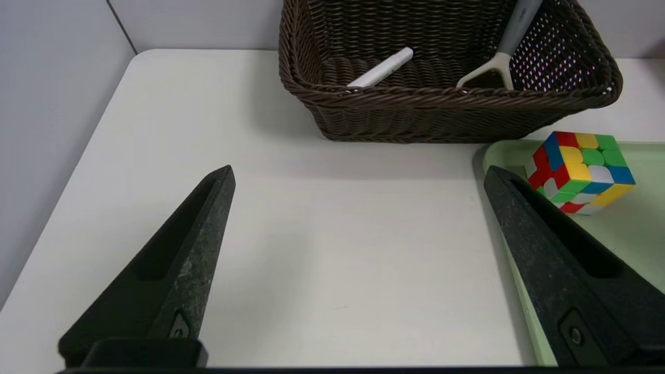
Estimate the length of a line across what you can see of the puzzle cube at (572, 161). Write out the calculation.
True size ≈ 8.4 cm
Edge pixels: (552, 132), (603, 207)
Size in the image = √((603 − 552)² + (207 − 132)²) = 91 px
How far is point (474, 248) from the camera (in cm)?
30.6
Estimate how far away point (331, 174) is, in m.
0.350
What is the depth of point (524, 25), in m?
0.358
